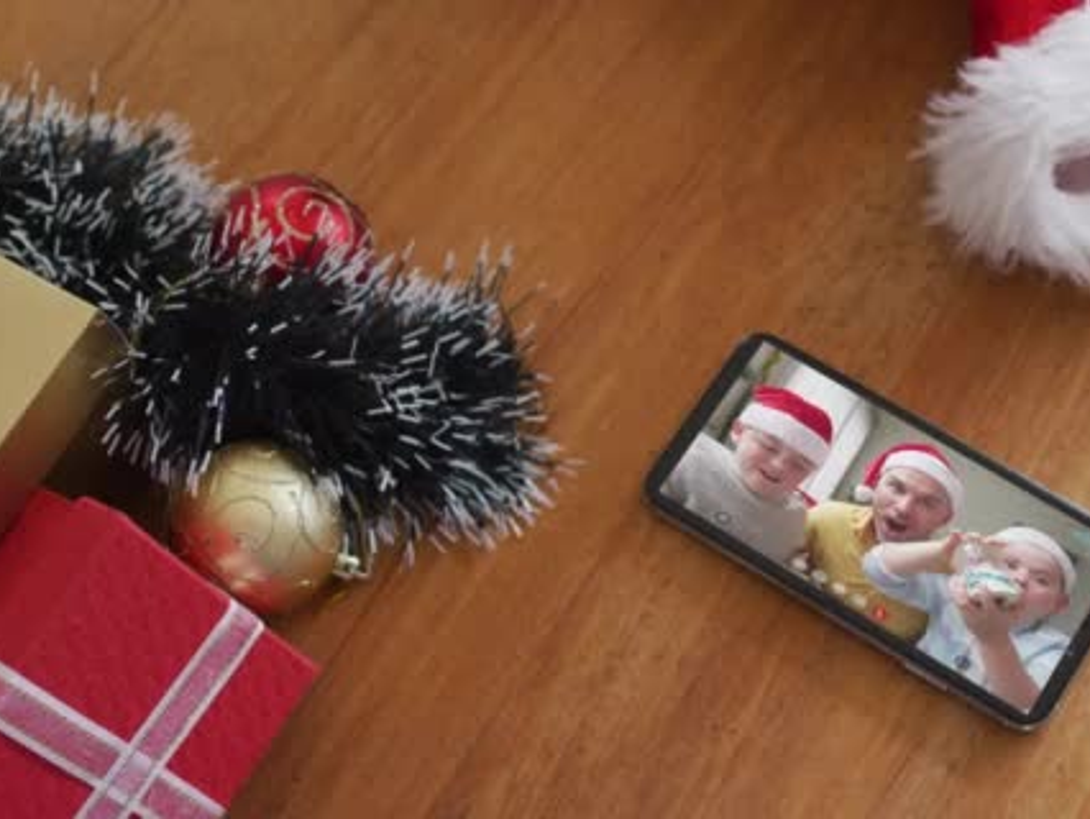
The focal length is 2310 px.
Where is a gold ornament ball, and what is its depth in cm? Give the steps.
Position in the image: (259, 525)
Opposite edges: (203, 472), (321, 584)
Apparent span = sqrt((321 - 203)^2 + (584 - 472)^2) = 163 px
Actual span: about 5.3 cm
Depth = focal length * actual span / apparent span = 2310 * 5.3 / 163 = 75.1 cm
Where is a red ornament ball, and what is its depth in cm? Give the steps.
Position in the image: (290, 221)
Opposite edges: (218, 218), (367, 223)
Apparent span = sqrt((367 - 218)^2 + (223 - 218)^2) = 149 px
Actual span: about 5.0 cm
Depth = focal length * actual span / apparent span = 2310 * 5.0 / 149 = 77.5 cm
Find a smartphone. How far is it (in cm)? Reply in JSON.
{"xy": [896, 528], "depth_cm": 80.2}
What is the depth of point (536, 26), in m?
0.85
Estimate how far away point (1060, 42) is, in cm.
80.4
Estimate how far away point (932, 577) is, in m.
0.80
